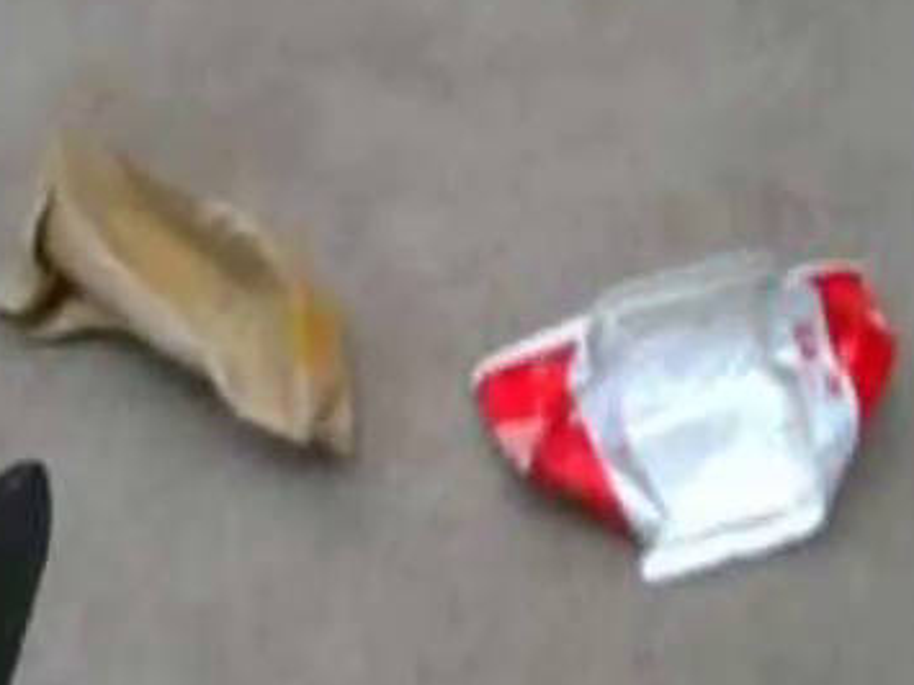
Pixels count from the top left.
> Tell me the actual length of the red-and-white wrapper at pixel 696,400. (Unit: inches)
5.7 in.
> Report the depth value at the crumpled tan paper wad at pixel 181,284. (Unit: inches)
20.1 in.
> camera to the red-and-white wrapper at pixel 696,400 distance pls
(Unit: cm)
46.0 cm.
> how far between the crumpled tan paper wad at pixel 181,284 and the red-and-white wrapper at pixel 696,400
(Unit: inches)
8.1 in.
